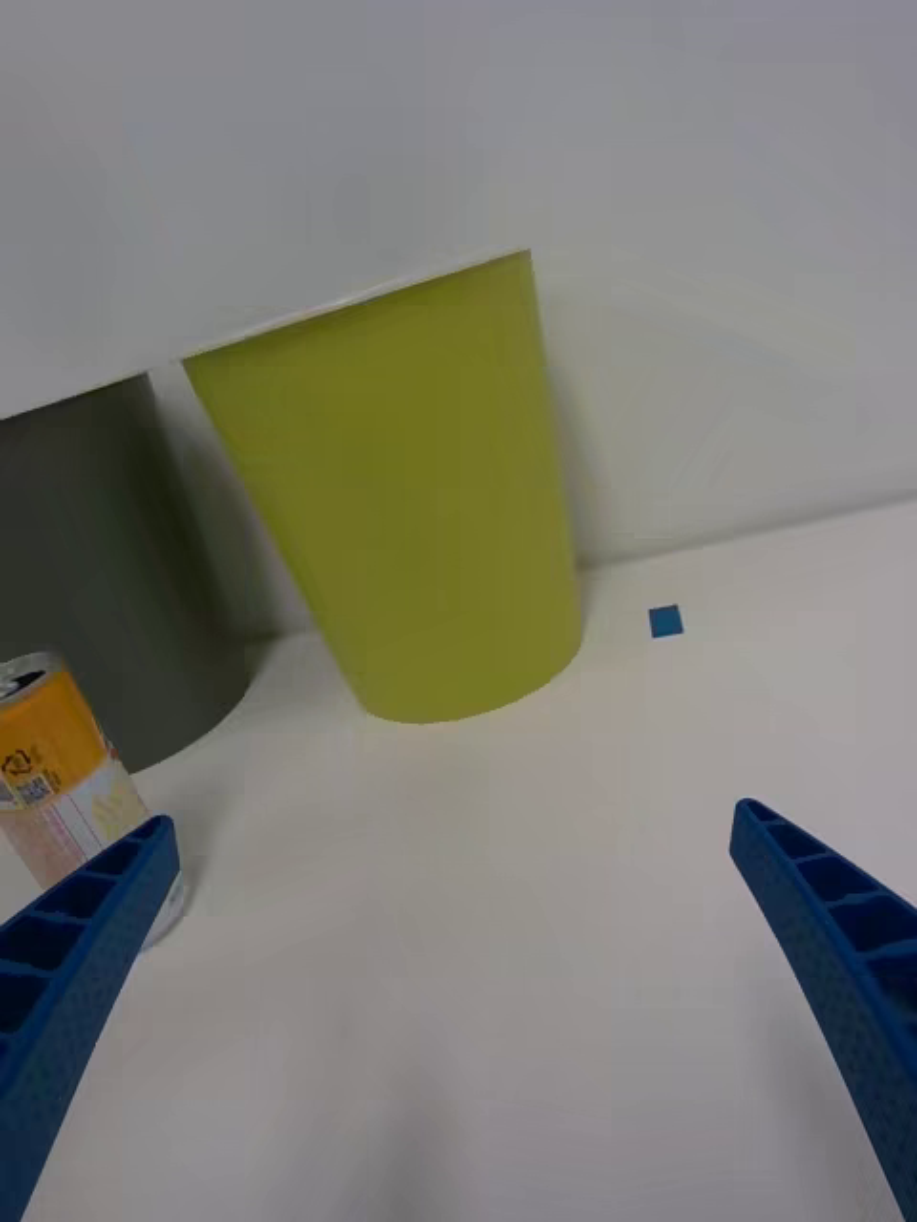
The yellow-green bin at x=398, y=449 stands 9 in high.
